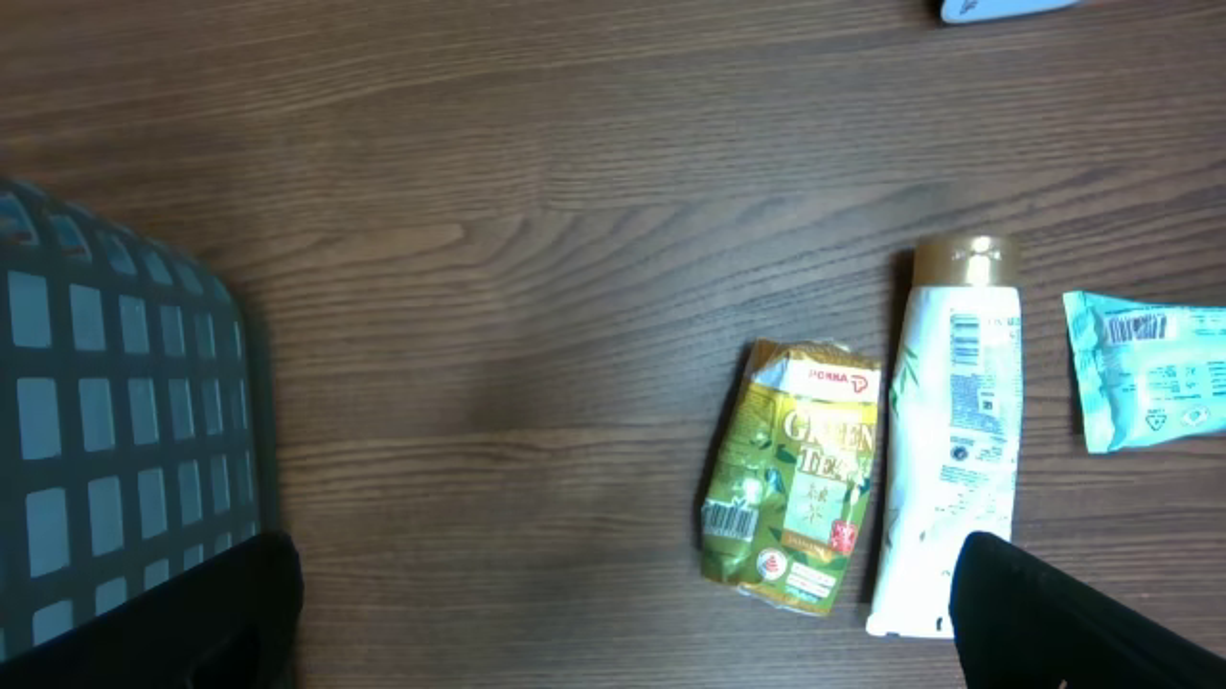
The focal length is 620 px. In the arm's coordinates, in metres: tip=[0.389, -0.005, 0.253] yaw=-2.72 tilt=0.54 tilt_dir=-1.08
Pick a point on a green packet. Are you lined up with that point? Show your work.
Green packet: at (786, 504)
Going straight down, the gripper lands at: (633, 442)
Offset right in the picture ≈ 0.078 m
Offset up in the picture ≈ -0.027 m
Picture right, in the arm's axes = (cos(yaw), sin(yaw)) = (cos(-2.72), sin(-2.72)) = (-0.912, -0.409)
Picture up, in the arm's axes = (-sin(yaw), cos(yaw)) = (0.409, -0.912)
Move = offset right × picture right + offset up × picture up = 0.078 × (-0.912, -0.409) + (-0.027) × (0.409, -0.912) = (-0.082, -0.007) m
New position = tip + move = (0.389, -0.005) + (-0.082, -0.007) = (0.307, -0.012) m
Length of the move = √((-0.082)² + (-0.007)²) = 0.082 m
Lined up (within 0.02 m)? 0.082 ≥ 0.02, so no
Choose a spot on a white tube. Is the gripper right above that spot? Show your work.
White tube: at (954, 391)
Going straight down, the gripper lands at: (633, 442)
Offset right in the picture ≈ 0.160 m
Offset up in the picture ≈ 0.029 m
Picture right, in the arm's axes = (cos(yaw), sin(yaw)) = (cos(-2.72), sin(-2.72)) = (-0.912, -0.409)
Picture up, in the arm's axes = (-sin(yaw), cos(yaw)) = (0.409, -0.912)
Move = offset right × picture right + offset up × picture up = 0.160 × (-0.912, -0.409) + 0.029 × (0.409, -0.912) = (-0.134, -0.092) m
New position = tip + move = (0.389, -0.005) + (-0.134, -0.092) = (0.255, -0.097) m
Length of the move = √((-0.134)² + (-0.092)²) = 0.163 m
Lined up (within 0.02 m)? 0.163 ≥ 0.02, so no
